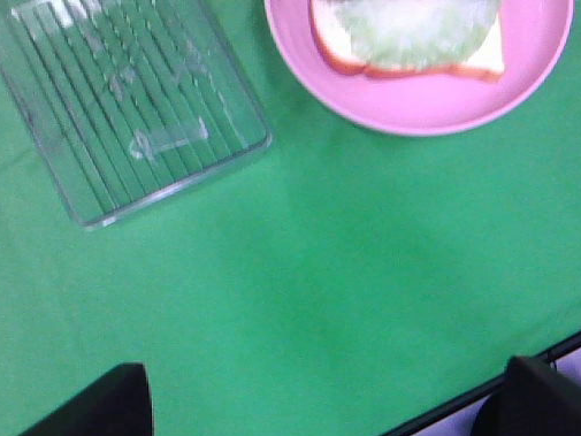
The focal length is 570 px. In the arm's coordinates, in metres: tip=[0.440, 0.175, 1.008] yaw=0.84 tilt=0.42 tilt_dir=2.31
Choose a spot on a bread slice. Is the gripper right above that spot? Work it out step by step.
Bread slice: pixel (333, 39)
Where the gripper would land: (298, 316)
Error right in the image ≈ 0.020 m
Error up in the image ≈ 0.190 m
Image right, in the arm's axes = (cos(yaw), sin(yaw)) = (cos(0.84), sin(0.84)) = (0.667, 0.745)
Image up, in the arm's axes = (-sin(yaw), cos(yaw)) = (-0.745, 0.667)
Move = error right * image right + error up * image up = 0.020 * (0.667, 0.745) + 0.190 * (-0.745, 0.667) = (-0.128, 0.142) m
Goal = tip + move = (0.440, 0.175) + (-0.128, 0.142) = (0.312, 0.317) m
Length of the move = sqrt((-0.128)^2 + 0.142^2) = 0.191 m
Lined up (within 0.02 m)? 0.191 >= 0.02, so no
